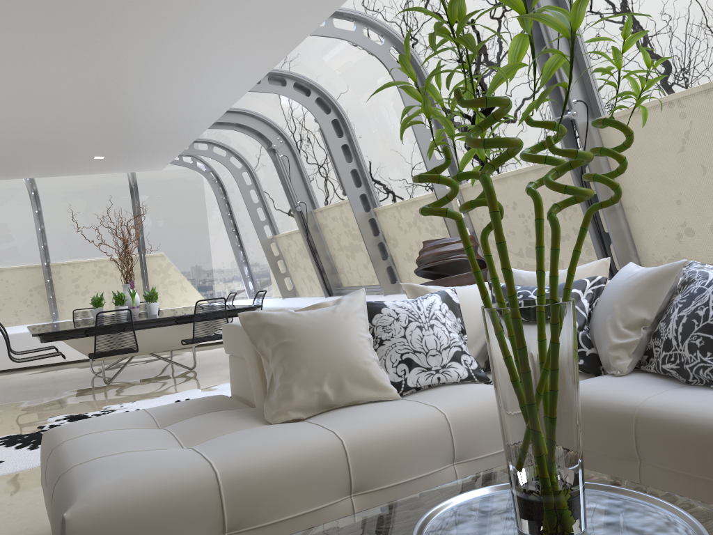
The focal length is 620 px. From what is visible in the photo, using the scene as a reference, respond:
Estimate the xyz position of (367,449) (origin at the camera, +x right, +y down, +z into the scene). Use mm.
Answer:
(39, 654, 2216)

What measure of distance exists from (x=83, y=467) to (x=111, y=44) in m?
3.49

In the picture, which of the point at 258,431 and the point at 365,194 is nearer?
the point at 258,431

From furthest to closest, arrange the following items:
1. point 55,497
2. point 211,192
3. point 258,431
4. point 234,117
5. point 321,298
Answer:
point 211,192 > point 321,298 > point 234,117 > point 258,431 > point 55,497

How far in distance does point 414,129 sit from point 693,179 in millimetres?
2422

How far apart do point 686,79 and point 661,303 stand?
1880 millimetres

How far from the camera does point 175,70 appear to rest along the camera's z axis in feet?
17.2

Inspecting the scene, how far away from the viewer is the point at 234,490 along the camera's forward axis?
6.47 ft

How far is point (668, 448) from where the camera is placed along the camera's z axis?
211 centimetres

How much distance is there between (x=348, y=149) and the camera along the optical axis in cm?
709

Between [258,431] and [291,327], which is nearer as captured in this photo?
[258,431]

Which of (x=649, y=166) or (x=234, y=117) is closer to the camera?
(x=649, y=166)

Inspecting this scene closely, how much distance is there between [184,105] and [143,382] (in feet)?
10.8

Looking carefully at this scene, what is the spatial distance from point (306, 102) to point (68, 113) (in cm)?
240

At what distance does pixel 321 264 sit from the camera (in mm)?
8455

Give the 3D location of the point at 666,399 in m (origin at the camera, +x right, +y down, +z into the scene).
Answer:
(1.11, 0.47, 2.21)

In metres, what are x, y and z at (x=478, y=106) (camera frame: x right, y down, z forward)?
(0.24, -0.32, 1.23)

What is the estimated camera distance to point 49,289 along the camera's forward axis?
10.6 m

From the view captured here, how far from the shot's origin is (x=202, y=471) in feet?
6.49

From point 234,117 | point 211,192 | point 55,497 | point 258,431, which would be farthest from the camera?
point 211,192

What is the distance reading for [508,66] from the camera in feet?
4.88

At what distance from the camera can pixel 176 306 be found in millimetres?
11253

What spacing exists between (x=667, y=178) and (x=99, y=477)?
3.72 m
